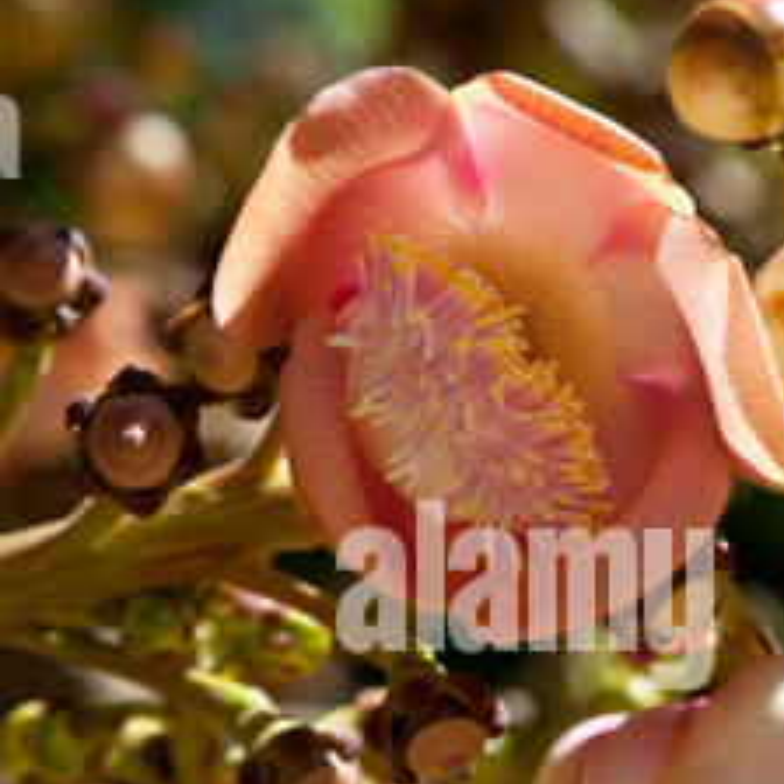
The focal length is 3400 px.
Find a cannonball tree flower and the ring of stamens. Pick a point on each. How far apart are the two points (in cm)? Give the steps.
Cannonball tree flower: at (495, 320), depth ≈ 41.3 cm
Ring of stamens: at (463, 397), depth ≈ 41.4 cm
Difference across the image ≈ 1.0 cm
Depth difference = 41.4 - 41.3 = 0.1 cm
Straight-line distance = √(difference across the image² + depth difference²) = √(1.0² + 0.1²) = 1.0 cm
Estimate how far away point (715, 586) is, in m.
0.416
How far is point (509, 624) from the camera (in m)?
0.400
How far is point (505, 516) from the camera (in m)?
0.406
